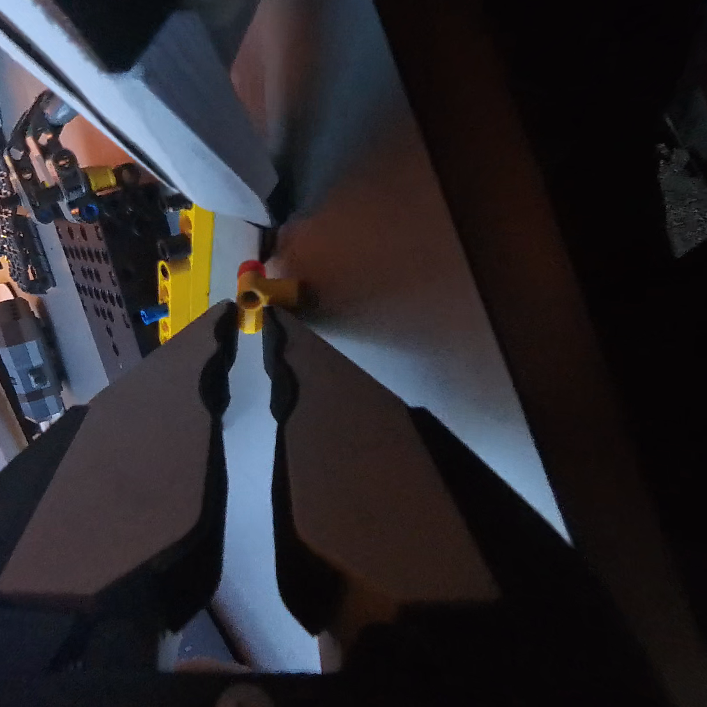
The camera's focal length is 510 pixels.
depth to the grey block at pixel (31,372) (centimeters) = 37.5
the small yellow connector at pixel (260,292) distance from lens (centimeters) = 13.3
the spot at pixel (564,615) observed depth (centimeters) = 6.8
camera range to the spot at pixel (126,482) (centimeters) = 7.4
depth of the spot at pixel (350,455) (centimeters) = 8.6
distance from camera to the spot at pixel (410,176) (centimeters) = 10.2
